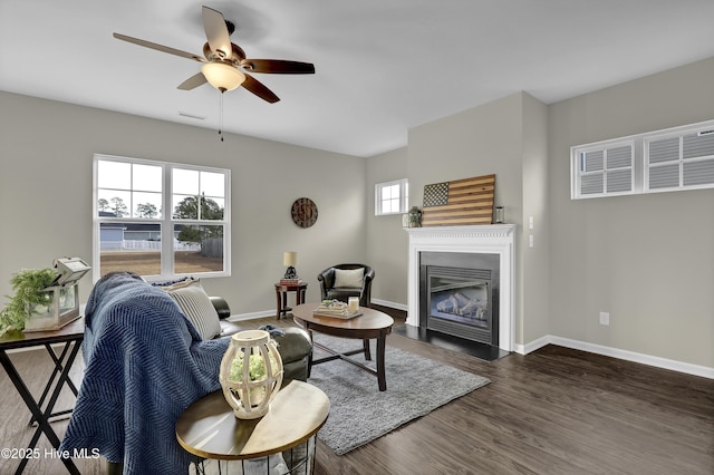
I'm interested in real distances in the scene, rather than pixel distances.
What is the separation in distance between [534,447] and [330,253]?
14.6 ft

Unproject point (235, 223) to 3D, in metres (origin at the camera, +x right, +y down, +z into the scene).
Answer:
(-1.79, -0.21, 5.04)

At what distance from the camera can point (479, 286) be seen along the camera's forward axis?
404 centimetres

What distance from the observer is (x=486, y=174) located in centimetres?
394

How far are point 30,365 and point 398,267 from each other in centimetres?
472

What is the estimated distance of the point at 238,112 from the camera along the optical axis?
4184 millimetres

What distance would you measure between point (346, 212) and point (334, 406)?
13.8ft

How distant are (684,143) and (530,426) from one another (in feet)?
9.72

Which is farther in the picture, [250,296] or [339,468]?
[250,296]

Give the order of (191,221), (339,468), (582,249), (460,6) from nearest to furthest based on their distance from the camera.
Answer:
(339,468), (460,6), (582,249), (191,221)

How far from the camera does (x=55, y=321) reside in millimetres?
1836

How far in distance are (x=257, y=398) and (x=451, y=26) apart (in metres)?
2.74

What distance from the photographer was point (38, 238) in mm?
3746

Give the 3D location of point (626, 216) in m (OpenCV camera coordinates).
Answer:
(2.73, -0.21, 3.45)

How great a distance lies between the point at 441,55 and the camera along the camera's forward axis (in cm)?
294

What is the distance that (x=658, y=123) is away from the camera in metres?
3.25

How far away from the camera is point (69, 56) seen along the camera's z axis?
291 cm

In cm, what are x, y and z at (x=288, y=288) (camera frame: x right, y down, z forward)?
(-100, 74, 498)

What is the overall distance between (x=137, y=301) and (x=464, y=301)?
3646 mm

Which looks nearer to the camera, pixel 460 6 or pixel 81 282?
pixel 460 6

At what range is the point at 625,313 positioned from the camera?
3439mm

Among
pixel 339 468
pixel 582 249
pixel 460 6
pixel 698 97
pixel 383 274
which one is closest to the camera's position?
pixel 339 468

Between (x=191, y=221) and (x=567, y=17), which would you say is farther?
(x=191, y=221)
